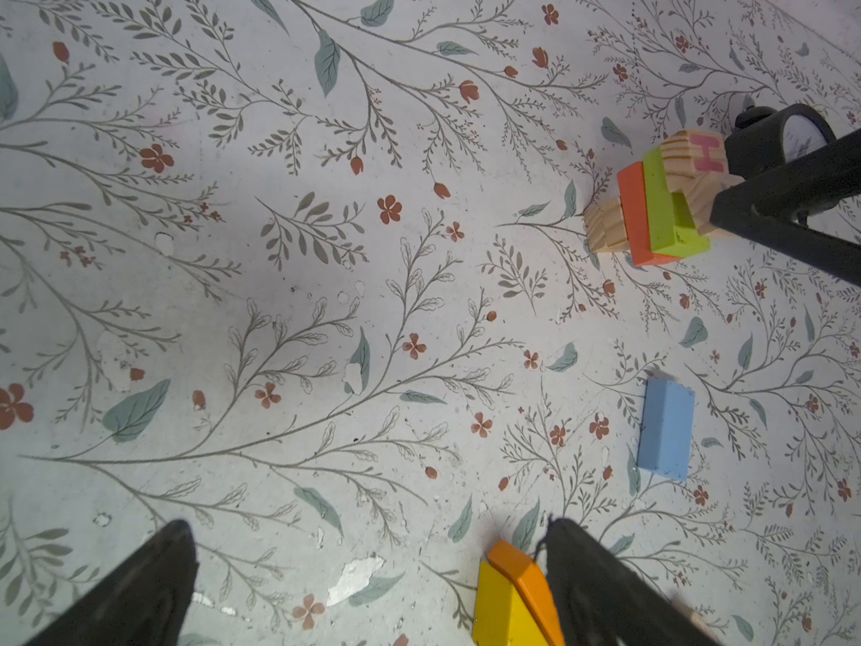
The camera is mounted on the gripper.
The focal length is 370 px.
- Work out how far the gripper fingertips are from the wedges at (507, 609).
- 148 mm
- Sideways move to line up with the orange-red brick at (632, 212), please.
- right 169 mm
- The orange-red brick at (632, 212): how far in front of the fingers, along the direction the hand points?
- 184 mm
- how far in front of the tool tip is the green brick at (670, 212), along the approach
- 160 mm
- Could you work out how far sideways the hand has to go to line up with the green brick at (670, 212)?
- right 175 mm
- In the wrist camera's image, what's the vertical gap between the orange-red brick at (632, 212) and the gripper's pointing direction?
- up 42 mm
